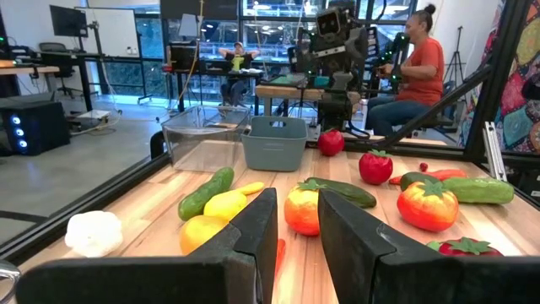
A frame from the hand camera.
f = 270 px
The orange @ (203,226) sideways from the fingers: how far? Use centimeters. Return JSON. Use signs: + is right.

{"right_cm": -9.0}

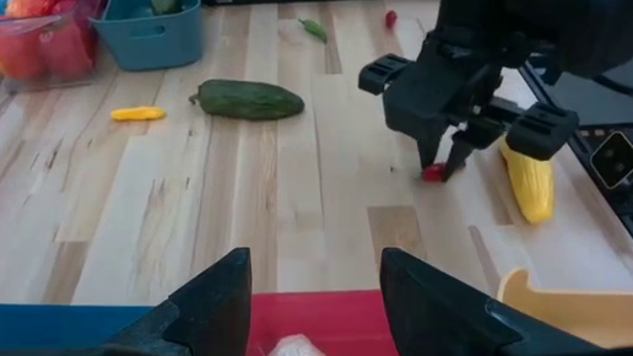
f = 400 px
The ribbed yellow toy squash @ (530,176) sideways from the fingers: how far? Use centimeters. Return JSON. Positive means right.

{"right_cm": 22.1}

